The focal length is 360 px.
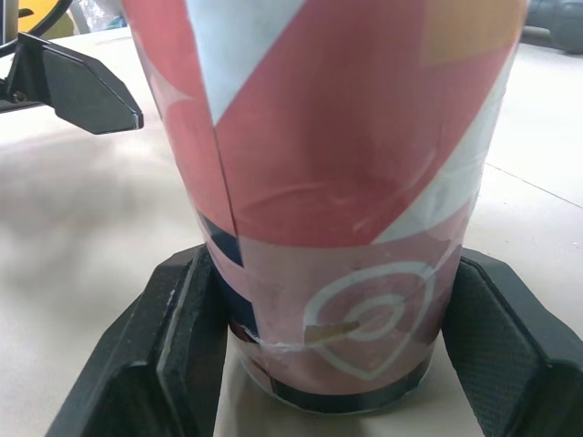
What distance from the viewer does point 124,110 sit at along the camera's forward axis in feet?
0.44

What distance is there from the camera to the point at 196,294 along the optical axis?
66 mm

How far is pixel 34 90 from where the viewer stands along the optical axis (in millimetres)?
126

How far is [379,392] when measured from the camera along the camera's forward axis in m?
0.08

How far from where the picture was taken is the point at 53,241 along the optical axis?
142 millimetres

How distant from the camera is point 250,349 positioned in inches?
3.04

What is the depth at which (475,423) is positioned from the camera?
75mm

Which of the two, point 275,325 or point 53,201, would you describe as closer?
point 275,325

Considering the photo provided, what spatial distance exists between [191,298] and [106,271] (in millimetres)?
76

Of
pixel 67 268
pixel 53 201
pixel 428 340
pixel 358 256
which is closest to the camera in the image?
pixel 358 256

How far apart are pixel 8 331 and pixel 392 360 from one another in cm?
11.2

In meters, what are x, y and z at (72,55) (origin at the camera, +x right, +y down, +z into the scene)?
(-0.081, -0.061, 0.130)

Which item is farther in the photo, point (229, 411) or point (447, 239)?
point (229, 411)

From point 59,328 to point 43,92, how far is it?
0.08 metres

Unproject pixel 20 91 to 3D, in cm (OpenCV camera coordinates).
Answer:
(-9.3, -4.4, 12.1)

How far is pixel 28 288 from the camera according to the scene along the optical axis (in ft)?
0.40

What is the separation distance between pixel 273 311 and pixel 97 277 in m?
0.09

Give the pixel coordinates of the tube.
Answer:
(337, 181)
